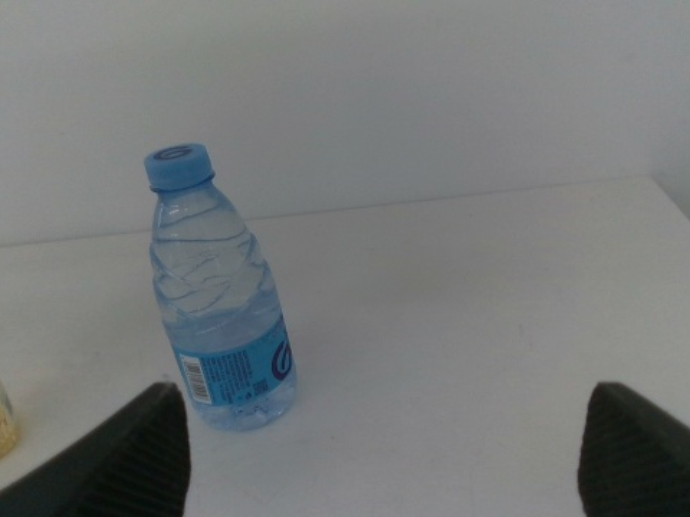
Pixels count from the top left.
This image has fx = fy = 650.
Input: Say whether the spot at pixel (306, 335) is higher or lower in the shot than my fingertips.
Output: The spot at pixel (306, 335) is higher in the shot.
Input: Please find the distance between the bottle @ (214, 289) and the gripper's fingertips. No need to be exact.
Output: Estimated at 24 centimetres.
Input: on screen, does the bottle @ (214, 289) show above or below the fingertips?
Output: The bottle @ (214, 289) appears above the fingertips in the image.
